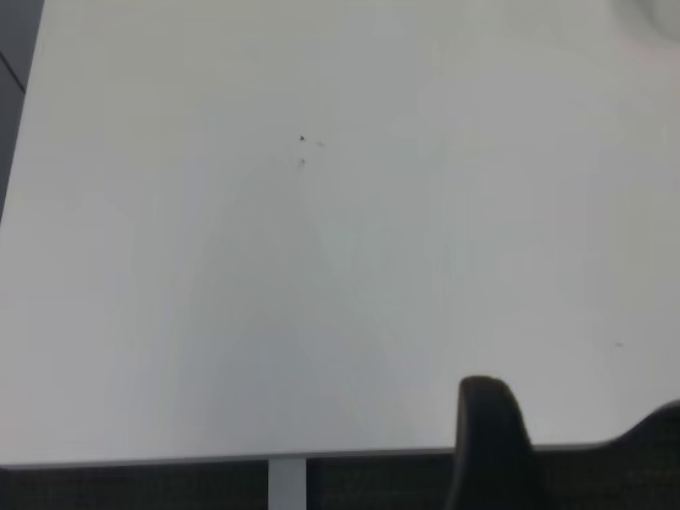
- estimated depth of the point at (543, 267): 51 cm.
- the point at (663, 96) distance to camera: 56 cm.
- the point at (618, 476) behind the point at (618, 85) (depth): 61 cm.
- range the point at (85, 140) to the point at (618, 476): 98 cm.
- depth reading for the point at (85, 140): 57 cm.
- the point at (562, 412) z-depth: 47 cm.
